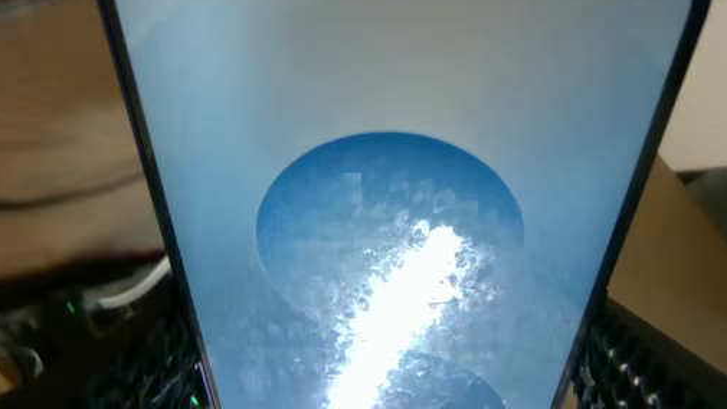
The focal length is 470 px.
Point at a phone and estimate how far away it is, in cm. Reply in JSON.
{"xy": [400, 72], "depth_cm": 6.4}
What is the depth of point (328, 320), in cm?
8.5
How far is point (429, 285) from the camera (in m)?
0.081
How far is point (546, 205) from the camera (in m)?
0.073
